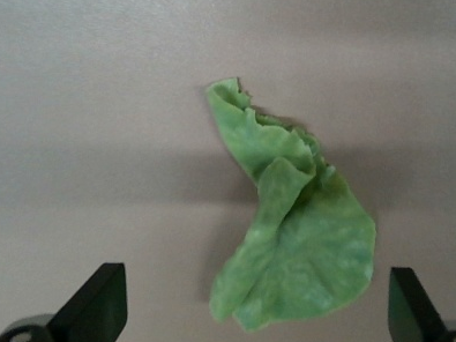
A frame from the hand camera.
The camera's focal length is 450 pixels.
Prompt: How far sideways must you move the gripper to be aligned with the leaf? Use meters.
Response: Right 0.019 metres.

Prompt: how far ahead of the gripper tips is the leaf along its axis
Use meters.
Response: Around 0.086 metres.

